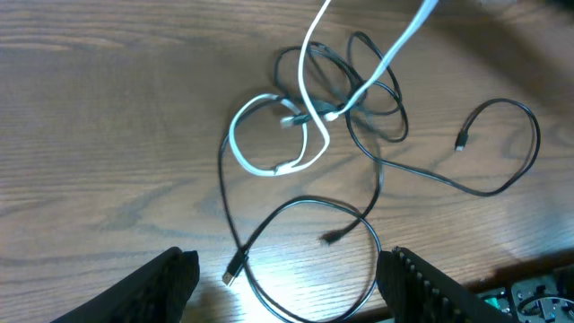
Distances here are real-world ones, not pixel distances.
distance between the spot at (516, 208) and the spot at (52, 249): 611 millimetres
the spot at (540, 246) depth estimate: 427 millimetres
farther from viewpoint the spot at (396, 86) vs the spot at (52, 249): the spot at (396, 86)
the spot at (152, 110) z distance from camera: 360 millimetres
the spot at (286, 146) distance to camera: 383 millimetres
distance the spot at (396, 86) to the spot at (152, 110): 339 millimetres
direct distance the spot at (531, 78)–the spot at (286, 146): 430 millimetres
the spot at (516, 208) distance to camera: 430 millimetres
